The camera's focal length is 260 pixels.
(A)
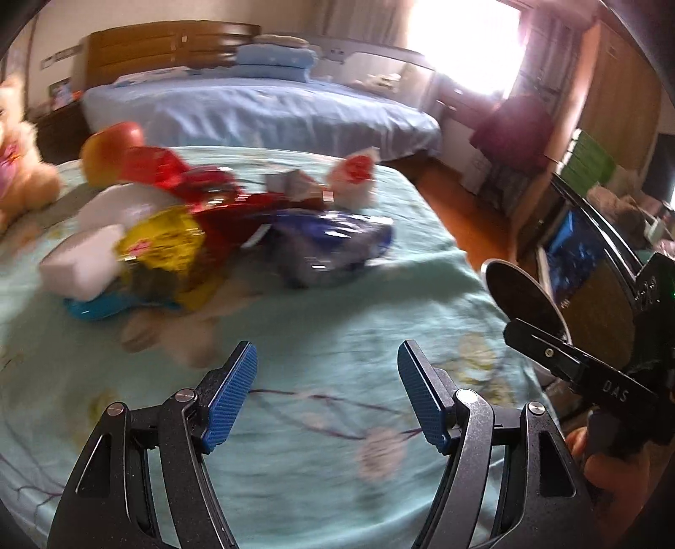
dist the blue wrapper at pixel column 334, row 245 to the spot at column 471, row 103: 2693 mm
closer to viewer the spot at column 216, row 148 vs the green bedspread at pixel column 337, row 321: The green bedspread at pixel column 337, row 321
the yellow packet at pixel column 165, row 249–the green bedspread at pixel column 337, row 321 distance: 120 mm
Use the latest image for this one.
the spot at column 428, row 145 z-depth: 1395 mm
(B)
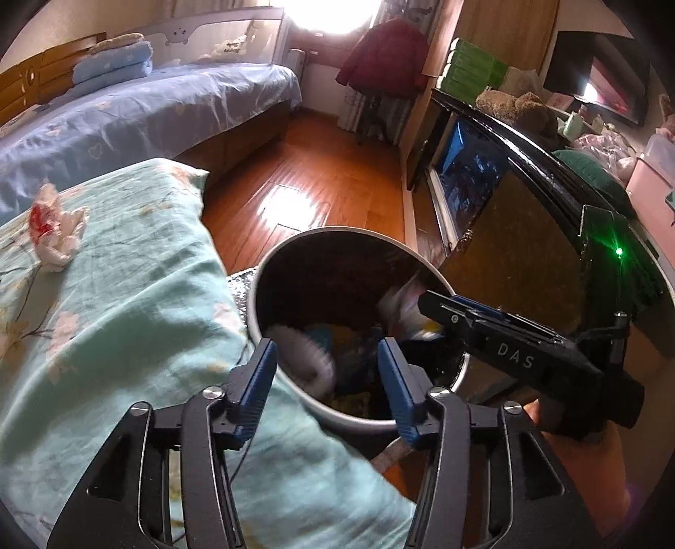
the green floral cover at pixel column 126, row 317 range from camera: 126 mm
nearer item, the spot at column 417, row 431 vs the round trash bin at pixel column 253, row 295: The spot at column 417, row 431
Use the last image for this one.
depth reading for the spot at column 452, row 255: 542 mm
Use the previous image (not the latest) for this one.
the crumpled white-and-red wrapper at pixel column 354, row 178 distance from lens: 263 mm
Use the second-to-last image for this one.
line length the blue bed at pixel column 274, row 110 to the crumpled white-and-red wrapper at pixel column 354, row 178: 401 mm
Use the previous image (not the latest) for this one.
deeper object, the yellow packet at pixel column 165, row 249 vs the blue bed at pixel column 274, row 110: The blue bed
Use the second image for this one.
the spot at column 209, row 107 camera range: 677 mm
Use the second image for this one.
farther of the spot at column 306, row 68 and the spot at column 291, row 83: The spot at column 306, row 68
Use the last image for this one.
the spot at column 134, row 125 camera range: 421 mm
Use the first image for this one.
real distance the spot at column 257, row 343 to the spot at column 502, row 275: 384 mm
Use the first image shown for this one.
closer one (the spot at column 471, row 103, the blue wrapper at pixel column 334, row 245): The blue wrapper at pixel column 334, row 245
